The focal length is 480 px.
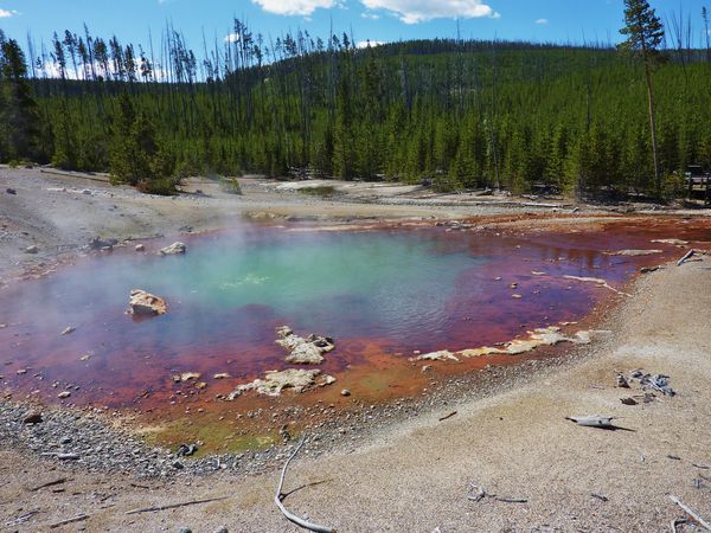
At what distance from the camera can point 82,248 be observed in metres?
25.5

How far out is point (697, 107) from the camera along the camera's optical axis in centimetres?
5416

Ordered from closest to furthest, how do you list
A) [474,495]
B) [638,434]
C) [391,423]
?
[474,495] → [638,434] → [391,423]

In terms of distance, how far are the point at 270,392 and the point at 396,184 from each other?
46473mm

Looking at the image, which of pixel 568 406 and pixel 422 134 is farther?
pixel 422 134

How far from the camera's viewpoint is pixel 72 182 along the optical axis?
38.8 meters

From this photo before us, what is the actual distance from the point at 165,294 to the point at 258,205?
22.1 meters

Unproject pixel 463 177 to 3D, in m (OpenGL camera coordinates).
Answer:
(11.16, 9.21, -49.50)

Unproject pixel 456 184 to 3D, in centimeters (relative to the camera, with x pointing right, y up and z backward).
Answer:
(1031, 838, -4897)

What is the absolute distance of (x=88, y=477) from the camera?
7711 millimetres

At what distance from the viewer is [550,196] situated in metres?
43.5

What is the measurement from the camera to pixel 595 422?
324 inches

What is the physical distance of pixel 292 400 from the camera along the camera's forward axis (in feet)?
34.0

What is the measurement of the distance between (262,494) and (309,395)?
3.70 metres

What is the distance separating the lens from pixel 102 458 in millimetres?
8289

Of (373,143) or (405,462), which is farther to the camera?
(373,143)

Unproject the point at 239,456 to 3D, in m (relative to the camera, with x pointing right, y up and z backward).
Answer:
(-2.00, -3.30, -8.34)

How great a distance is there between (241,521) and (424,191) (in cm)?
4545

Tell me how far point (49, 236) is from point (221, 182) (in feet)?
90.5

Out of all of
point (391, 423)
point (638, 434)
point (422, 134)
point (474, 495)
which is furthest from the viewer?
point (422, 134)

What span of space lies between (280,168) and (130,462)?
207 feet

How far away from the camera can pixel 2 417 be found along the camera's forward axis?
383 inches

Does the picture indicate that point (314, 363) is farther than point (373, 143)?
No
